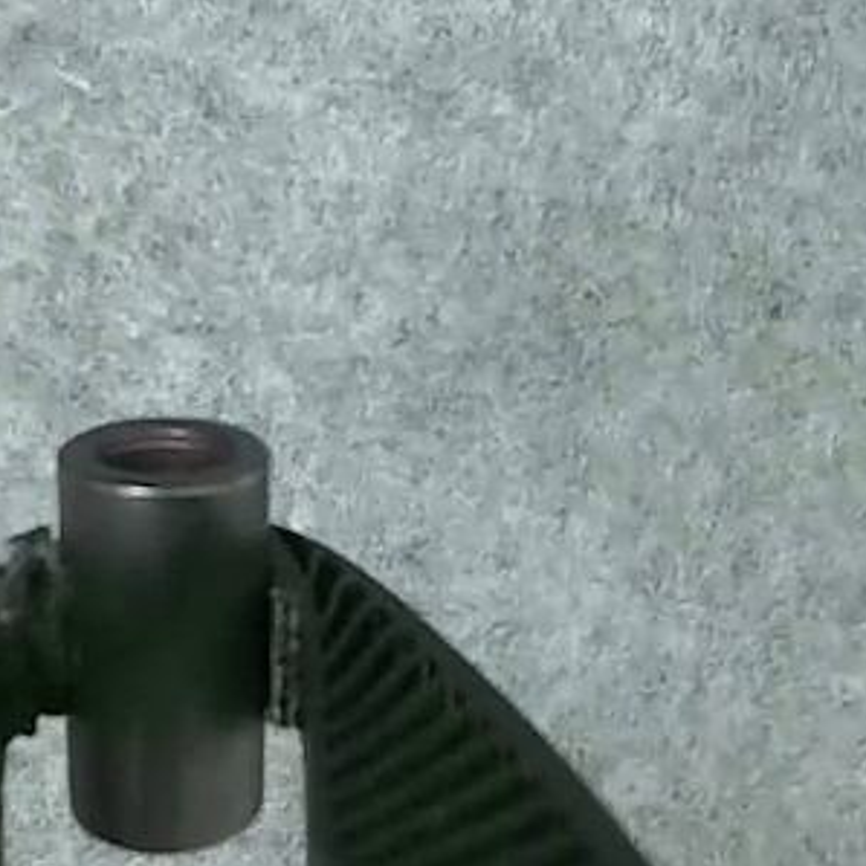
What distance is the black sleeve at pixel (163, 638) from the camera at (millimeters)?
about 124 mm
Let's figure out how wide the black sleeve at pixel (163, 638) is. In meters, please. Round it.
about 0.02 m
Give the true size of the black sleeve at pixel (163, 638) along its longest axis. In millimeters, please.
about 43 mm
